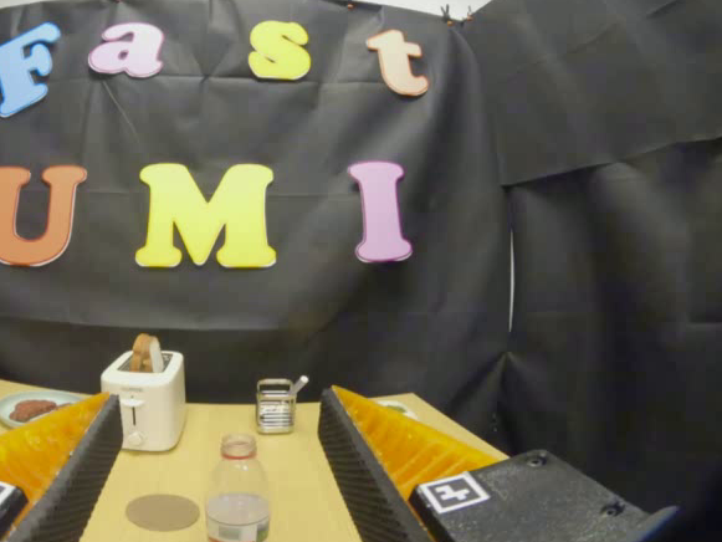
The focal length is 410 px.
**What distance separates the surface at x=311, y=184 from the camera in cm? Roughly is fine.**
105 centimeters

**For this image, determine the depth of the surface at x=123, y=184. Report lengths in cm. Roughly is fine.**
91 centimeters

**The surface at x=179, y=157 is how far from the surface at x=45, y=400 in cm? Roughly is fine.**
78 centimeters

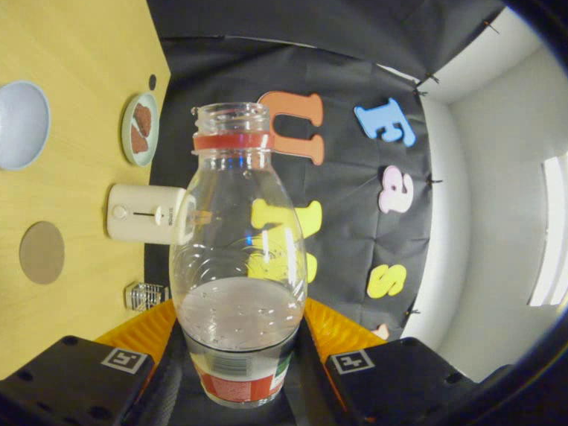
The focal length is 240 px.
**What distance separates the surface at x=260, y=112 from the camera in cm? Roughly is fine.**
9 centimeters

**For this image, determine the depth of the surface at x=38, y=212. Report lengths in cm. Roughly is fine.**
22 centimeters

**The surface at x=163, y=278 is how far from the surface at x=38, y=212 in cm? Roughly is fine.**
60 centimeters

